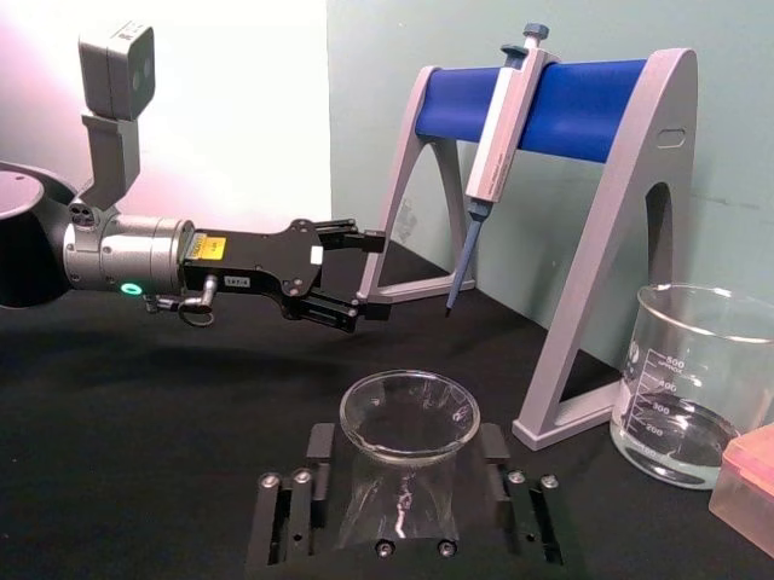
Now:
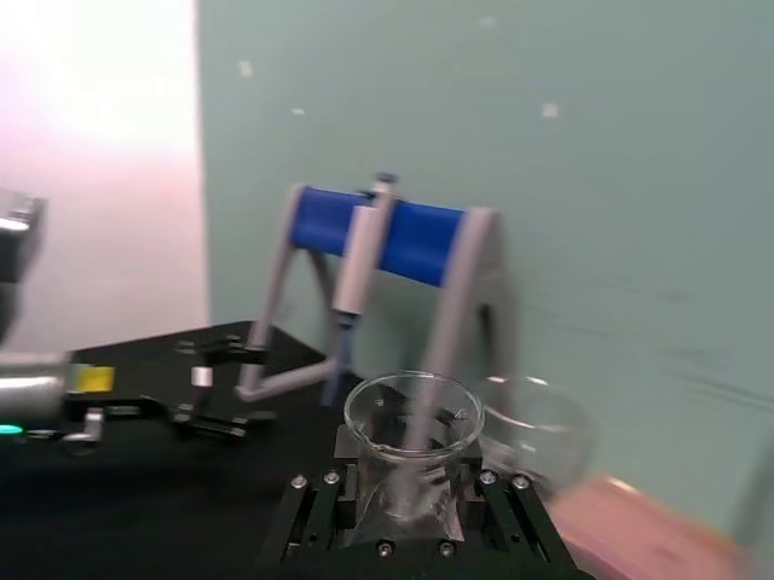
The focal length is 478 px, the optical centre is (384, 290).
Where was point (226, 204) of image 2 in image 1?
[352, 116]
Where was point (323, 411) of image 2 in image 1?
[443, 322]
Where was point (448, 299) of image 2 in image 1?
[613, 174]
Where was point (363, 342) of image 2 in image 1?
[492, 256]
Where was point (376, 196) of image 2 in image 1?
[523, 54]
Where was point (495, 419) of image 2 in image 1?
[663, 324]
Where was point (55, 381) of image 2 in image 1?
[171, 243]
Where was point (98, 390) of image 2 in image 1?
[214, 258]
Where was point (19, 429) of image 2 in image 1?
[140, 290]
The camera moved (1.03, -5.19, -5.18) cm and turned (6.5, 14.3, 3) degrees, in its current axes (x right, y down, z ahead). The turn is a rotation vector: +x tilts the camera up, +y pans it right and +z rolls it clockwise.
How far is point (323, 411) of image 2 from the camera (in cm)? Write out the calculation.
Same point in image 1: (443, 322)
Lens distortion: small
Corrected for the turn = (443, 322) rotated by (-6.5, -14.3, -3) degrees = (326, 377)
Shift in y = 377 - 411 = -34 px
Pixels from centre = 377 - 290 = 87 px
Depth = (focal length × move down - pixels from centre × move ahead) / shift = (478 × (-5.19) - 87 × (-5.18)) / (-34) = (-2480.82 - (-450.66)) / (-34) = -2030.16 / (-34) = 59.7 cm
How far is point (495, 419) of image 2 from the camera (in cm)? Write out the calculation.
Same point in image 1: (663, 324)
Lens distortion: small
Corrected for the turn = (663, 324) rotated by (-6.5, -14.3, -3) degrees = (526, 363)
Shift in y = 363 - 419 = -56 px
Pixels from centre = 363 - 290 = 73 px
Depth = (focal length × move down - pixels from centre × move ahead) / shift = (478 × (-5.19) - 73 × (-5.18)) / (-56) = (-2480.82 - (-378.14)) / (-56) = -2102.68 / (-56) = 37.5 cm
